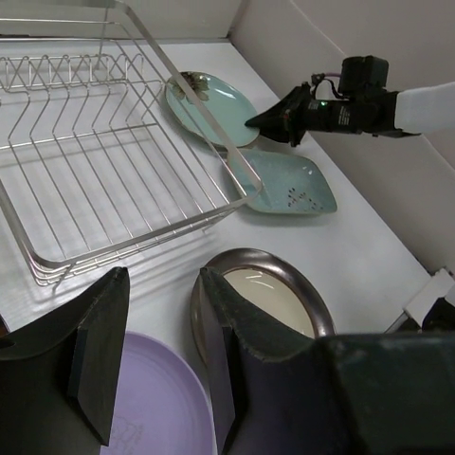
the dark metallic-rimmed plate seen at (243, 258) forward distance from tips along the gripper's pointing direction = 0.217 m
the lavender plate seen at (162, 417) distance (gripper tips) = 0.294 m
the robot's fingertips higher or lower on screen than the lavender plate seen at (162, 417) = Higher
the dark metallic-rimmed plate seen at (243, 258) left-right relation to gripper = Right
